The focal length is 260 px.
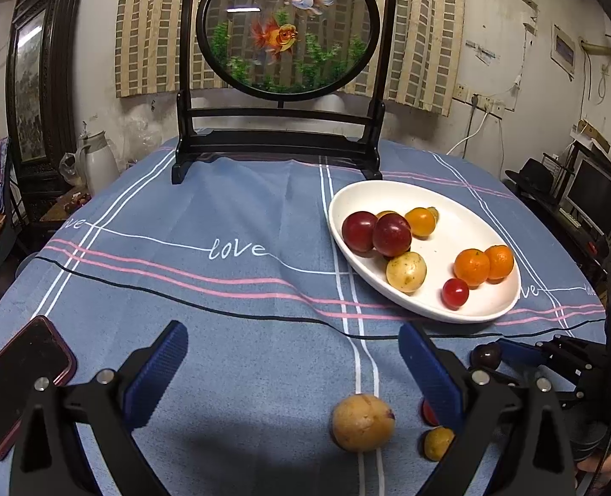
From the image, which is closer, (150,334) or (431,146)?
(150,334)

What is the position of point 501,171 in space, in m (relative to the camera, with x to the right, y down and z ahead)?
(1.067, -0.410, 1.076)

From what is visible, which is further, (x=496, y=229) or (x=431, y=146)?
(x=431, y=146)

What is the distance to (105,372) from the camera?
0.06m

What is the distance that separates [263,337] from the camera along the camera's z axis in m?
0.19

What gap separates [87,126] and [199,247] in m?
1.39

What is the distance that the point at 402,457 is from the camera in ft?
0.41

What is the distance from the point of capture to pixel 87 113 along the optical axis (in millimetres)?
877

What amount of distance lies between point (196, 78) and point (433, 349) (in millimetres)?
1125

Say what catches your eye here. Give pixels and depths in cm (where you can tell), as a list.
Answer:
- black stand [279,147]: 44.1 cm
- white kettle [98,164]: 63.8 cm
- yellow-brown fruit [362,422]: 12.6 cm
- plate [475,229]: 32.7 cm
- phone [15,381]

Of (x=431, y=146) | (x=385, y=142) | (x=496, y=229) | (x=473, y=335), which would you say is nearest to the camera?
(x=473, y=335)

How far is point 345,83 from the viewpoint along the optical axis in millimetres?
372

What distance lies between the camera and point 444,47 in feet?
2.25

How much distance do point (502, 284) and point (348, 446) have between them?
0.844 feet

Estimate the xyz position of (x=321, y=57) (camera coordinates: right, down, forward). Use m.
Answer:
(0.030, -0.312, 0.346)

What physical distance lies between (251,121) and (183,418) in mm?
1100

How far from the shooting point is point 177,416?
13.2 cm

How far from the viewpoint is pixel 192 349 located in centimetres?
17.3
